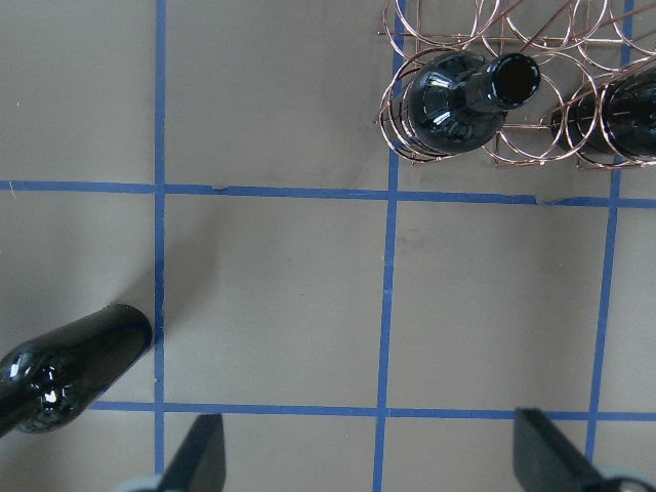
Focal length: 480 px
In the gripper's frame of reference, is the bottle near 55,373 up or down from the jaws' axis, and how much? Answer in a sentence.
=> Go 2.3 inches down.
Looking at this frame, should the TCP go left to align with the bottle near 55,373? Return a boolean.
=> True
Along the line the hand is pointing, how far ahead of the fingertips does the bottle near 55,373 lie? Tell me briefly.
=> Something like 7.4 inches.
